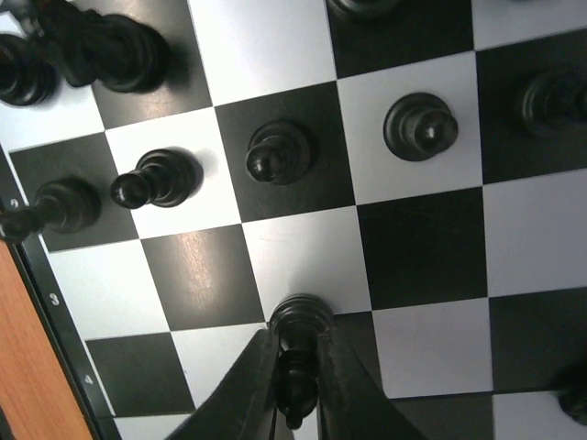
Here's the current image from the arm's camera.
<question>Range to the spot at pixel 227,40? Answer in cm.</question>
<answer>about 8.6 centimeters</answer>
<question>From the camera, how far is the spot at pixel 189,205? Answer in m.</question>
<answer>about 0.100 meters</answer>
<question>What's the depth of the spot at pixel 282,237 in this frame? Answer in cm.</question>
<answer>about 9.9 centimeters</answer>
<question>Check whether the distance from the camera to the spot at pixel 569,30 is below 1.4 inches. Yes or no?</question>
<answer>no</answer>
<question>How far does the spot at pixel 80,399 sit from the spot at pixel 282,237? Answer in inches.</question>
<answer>about 3.9 inches</answer>
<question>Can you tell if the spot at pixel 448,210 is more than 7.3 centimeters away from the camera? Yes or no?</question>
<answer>yes</answer>
